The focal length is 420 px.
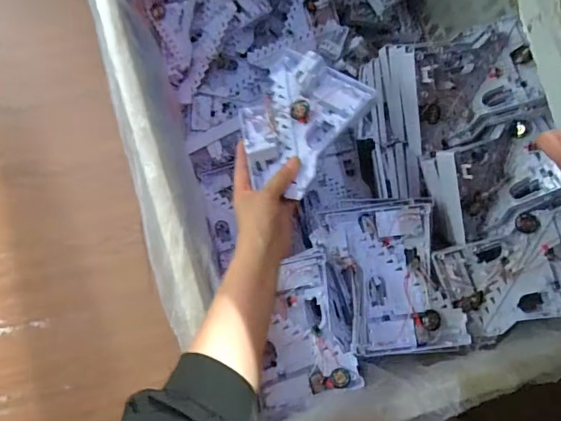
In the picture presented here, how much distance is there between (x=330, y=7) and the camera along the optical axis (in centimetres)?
79.7

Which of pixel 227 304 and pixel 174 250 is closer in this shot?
pixel 227 304

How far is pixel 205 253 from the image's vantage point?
1.649 ft

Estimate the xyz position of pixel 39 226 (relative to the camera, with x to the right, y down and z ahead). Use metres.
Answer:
(-0.511, 0.034, 0.889)

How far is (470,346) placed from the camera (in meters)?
0.544

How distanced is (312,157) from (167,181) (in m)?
0.173

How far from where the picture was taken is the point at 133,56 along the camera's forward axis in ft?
1.693

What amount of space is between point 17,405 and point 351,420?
2.310ft

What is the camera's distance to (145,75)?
21.14 inches

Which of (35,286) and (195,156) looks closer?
(195,156)

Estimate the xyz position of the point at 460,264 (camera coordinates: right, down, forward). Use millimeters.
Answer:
(236, 70, 548)

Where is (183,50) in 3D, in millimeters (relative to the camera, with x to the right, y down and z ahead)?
(-163, -268, 704)

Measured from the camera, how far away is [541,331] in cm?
52.3

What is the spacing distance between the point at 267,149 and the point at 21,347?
71.2 cm

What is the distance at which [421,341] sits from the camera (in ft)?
1.708

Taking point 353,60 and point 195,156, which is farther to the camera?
point 353,60

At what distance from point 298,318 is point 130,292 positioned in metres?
0.462

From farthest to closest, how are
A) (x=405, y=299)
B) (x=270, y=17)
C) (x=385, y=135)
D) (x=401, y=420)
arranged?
(x=270, y=17), (x=385, y=135), (x=405, y=299), (x=401, y=420)

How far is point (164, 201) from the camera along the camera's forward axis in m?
0.487

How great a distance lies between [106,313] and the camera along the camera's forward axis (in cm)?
85.6

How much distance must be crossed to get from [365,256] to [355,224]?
4.5 cm

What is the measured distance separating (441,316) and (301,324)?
0.177 metres

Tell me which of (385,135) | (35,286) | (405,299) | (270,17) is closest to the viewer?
(405,299)
